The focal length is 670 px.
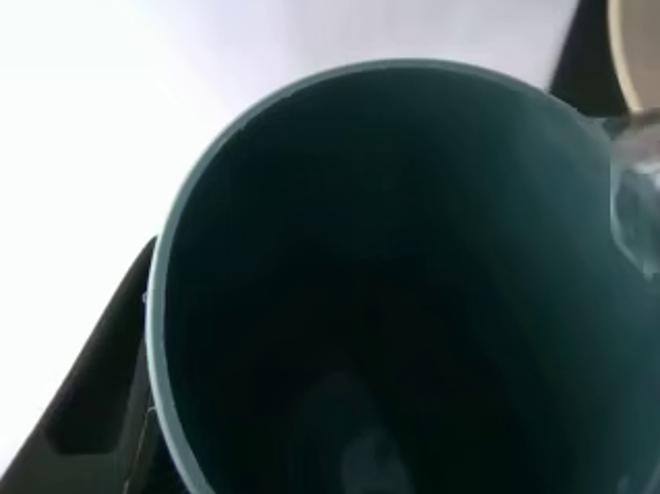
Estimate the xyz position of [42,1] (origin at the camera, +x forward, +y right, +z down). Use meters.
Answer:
(0.216, -0.091, -0.078)

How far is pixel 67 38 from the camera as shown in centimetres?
22.8

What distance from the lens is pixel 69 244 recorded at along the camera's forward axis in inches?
11.53

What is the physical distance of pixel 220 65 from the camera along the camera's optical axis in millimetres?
256

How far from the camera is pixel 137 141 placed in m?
0.268

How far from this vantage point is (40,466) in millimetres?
76

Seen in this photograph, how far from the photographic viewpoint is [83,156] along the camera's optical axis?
264 millimetres

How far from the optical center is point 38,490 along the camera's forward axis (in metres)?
0.074

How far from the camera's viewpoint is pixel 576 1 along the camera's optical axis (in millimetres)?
292

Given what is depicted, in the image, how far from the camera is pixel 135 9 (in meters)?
0.229
